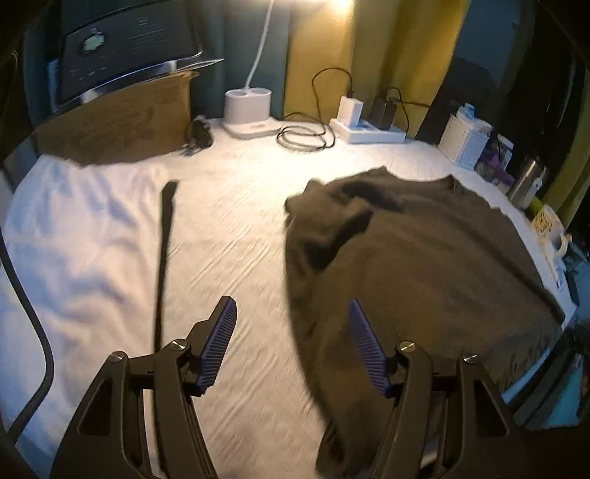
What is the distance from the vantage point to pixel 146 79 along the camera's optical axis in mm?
211

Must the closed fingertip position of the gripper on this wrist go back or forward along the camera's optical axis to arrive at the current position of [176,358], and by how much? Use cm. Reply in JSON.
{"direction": "back", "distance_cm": 6.5}

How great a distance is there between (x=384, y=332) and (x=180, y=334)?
15.5 cm

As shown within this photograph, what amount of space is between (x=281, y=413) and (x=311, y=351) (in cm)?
5.6

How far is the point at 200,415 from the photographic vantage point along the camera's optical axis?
0.122m

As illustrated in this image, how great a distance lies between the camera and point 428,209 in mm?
303

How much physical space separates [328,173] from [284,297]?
8.26 inches

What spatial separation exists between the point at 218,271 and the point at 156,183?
13.0 cm

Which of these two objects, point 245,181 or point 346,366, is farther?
point 245,181

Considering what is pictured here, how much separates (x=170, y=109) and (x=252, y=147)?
15.2 centimetres

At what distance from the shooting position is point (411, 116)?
43.8cm

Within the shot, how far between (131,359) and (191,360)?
2.8 cm

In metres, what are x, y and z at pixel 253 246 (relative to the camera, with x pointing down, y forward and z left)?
(0.002, 0.224, 0.040)

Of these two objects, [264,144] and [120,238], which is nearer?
[120,238]

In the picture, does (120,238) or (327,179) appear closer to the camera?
(120,238)

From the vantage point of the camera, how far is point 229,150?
33.0cm

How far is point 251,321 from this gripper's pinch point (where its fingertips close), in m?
0.064

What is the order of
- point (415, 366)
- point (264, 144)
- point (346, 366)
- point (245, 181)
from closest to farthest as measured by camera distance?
point (415, 366) < point (346, 366) < point (245, 181) < point (264, 144)

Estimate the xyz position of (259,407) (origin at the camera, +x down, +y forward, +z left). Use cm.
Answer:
(12.0, 13.5, 2.5)

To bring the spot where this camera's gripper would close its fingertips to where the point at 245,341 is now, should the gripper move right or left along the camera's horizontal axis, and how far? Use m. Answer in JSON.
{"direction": "left", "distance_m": 0.038}

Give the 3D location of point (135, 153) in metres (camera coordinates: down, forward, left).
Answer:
(-0.145, 0.271, 0.249)

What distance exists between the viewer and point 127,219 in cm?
18.7

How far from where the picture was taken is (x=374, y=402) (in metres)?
0.127

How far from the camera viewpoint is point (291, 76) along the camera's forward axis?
1.179ft

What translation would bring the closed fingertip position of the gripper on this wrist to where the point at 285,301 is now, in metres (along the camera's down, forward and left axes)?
(0.014, 0.062, 0.007)

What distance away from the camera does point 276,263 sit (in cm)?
21.6

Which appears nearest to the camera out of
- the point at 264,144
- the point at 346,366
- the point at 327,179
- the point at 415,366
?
the point at 415,366
